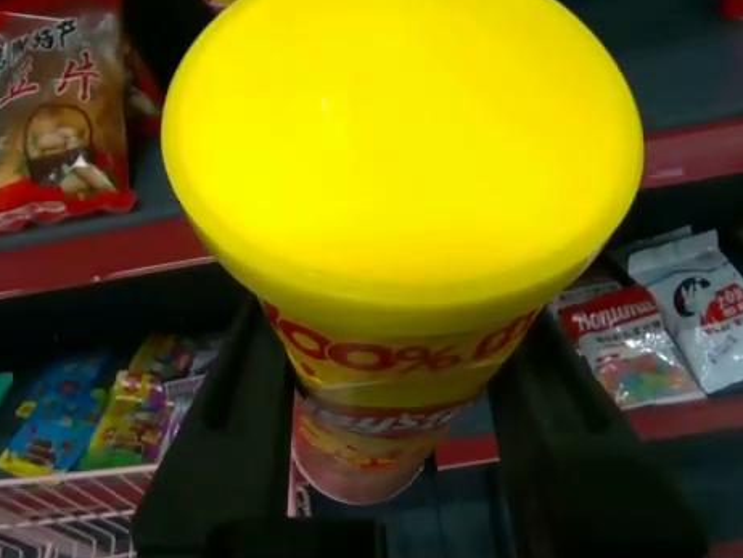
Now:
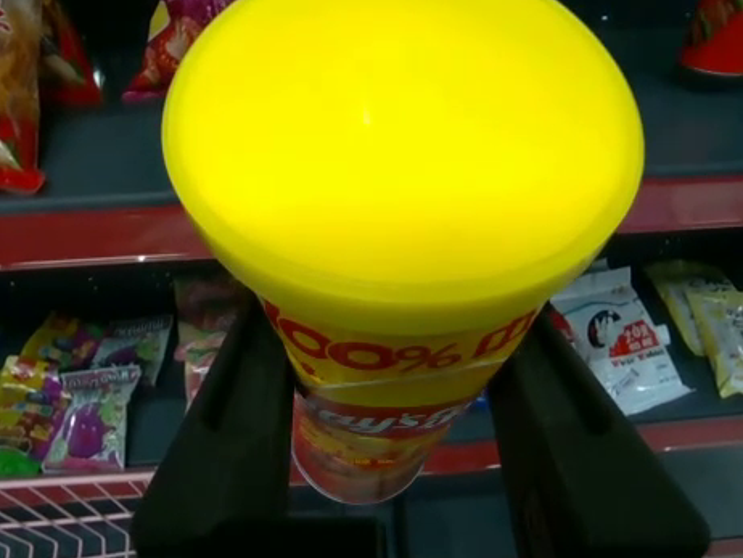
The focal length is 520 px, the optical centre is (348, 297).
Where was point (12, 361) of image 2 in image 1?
[121, 375]
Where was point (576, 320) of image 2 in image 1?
[660, 291]
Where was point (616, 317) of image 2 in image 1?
[705, 283]
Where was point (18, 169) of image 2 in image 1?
[114, 192]
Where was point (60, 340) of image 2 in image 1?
[160, 355]
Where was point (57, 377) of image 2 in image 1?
[160, 387]
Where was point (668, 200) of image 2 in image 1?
[726, 140]
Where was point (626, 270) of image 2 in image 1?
[712, 234]
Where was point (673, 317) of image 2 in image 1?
out of view
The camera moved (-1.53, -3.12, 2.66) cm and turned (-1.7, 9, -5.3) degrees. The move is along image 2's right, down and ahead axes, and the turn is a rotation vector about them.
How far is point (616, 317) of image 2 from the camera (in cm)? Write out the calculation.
In image 1: (705, 283)
Lens distortion: small
With the camera's turn undone = (705, 283) rotated by (1.7, -9, 5.3) degrees = (596, 296)
Disparity in y = 296 - 317 = -21 px
Pixels from centre = 296 - 297 = -1 px
Depth = (focal length · move down - pixels from centre · move ahead) / disparity = (520 · (-3.12) - (-1) · 2.66) / (-21) = (-1622.4 - (-2.66)) / (-21) = -1619.74 / (-21) = 77.1 cm
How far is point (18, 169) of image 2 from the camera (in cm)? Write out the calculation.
In image 1: (114, 192)
Lens distortion: small
With the camera's turn undone = (114, 192) rotated by (1.7, -9, 5.3) degrees = (18, 138)
Disparity in y = 138 - 169 = -31 px
Pixels from centre = 138 - 297 = -159 px
Depth = (focal length · move down - pixels from centre · move ahead) / disparity = (520 · (-3.12) - (-159) · 2.66) / (-31) = (-1622.4 - (-422.94)) / (-31) = -1199.46 / (-31) = 38.7 cm
